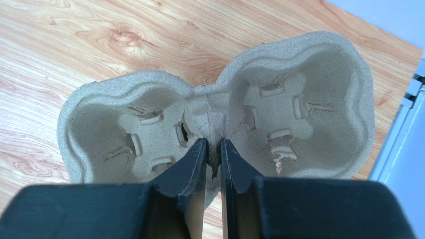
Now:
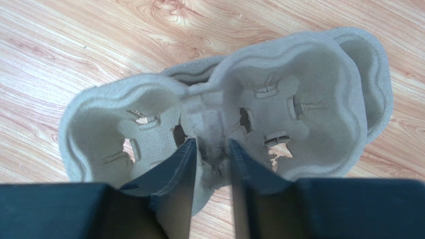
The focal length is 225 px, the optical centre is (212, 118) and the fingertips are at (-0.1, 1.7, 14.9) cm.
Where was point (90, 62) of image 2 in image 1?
[52, 91]
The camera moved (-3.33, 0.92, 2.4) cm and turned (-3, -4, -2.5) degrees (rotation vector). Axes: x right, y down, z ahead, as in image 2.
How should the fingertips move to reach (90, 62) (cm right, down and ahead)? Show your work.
Same point in image 1: (52, 91)
Lens distortion: small, but the point shifts too little to triangulate reliably
Depth by eye ≈ 25.5 cm
Right of the camera ≈ -14.0 cm
Down from the camera ≈ -6.4 cm
From the fingertips = (right, down, depth) − fingertips = (-14.0, -6.4, 25.5) − (-0.1, 1.7, 14.9) = (-13.9, -8.1, 10.6) cm
Between the fingers? no
